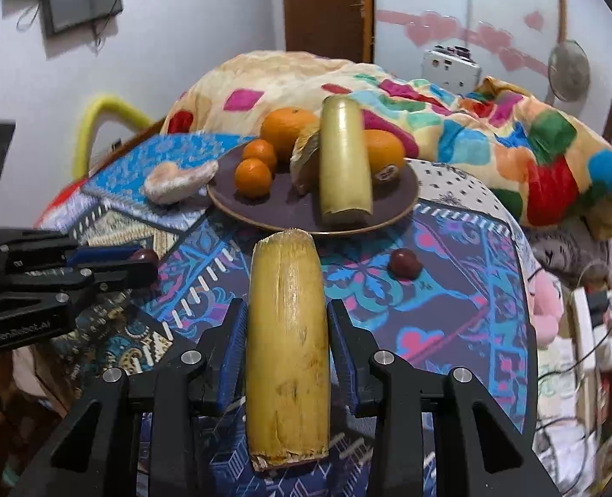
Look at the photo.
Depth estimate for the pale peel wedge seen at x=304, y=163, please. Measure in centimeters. ~20.8 centimeters.
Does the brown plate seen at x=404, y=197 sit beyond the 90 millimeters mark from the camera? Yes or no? Yes.
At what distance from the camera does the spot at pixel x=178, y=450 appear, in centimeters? ~4.0 centimeters.
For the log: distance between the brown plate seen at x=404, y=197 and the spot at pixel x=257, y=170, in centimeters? ~12.4 centimeters.
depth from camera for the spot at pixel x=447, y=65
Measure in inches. ~44.8 inches.
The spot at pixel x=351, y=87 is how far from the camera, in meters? ~0.630 meters.
